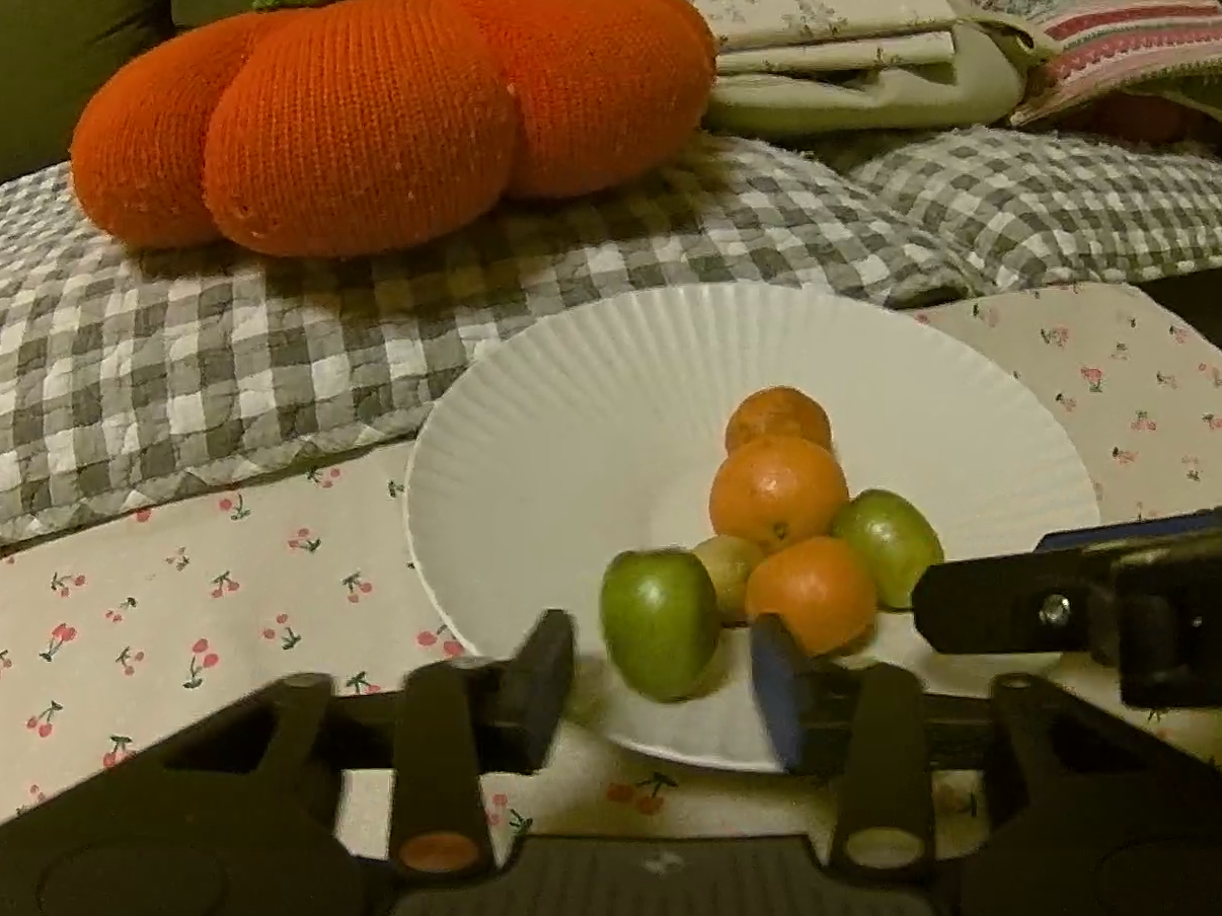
Q1. Find the true width of the green fruit near (662, 623). Tell me briefly.
A1. 2.4 cm wide.

Q2. Hey, which is nearer the camera, the cherry-print cloth near (88, 665) or the green fruit near (662, 623)? Tell me briefly.
A2. The closer one is the green fruit.

Q3. What is the direct line distance between the cherry-print cloth near (88, 665) and the green fruit near (662, 623)? Tell me briefly.
A3. Somewhere around 20.5 cm.

